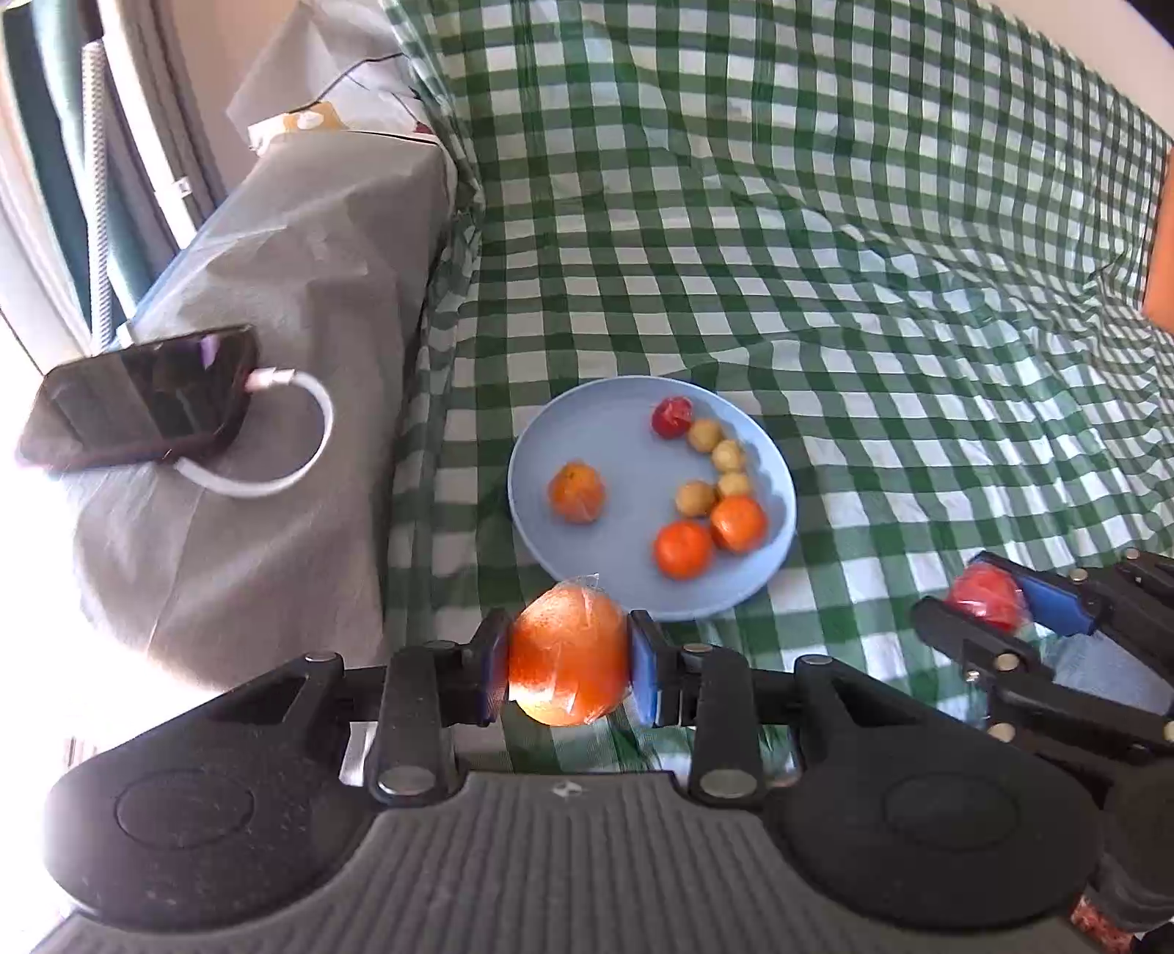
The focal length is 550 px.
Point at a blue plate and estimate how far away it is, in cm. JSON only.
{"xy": [596, 422], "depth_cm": 41.2}
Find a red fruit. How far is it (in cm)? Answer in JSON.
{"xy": [674, 412], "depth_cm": 39.8}
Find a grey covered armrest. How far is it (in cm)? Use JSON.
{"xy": [320, 253], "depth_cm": 30.9}
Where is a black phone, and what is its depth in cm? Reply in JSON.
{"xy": [169, 398], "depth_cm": 20.8}
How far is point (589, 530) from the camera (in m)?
0.363
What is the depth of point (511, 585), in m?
0.339
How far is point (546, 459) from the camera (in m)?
0.384
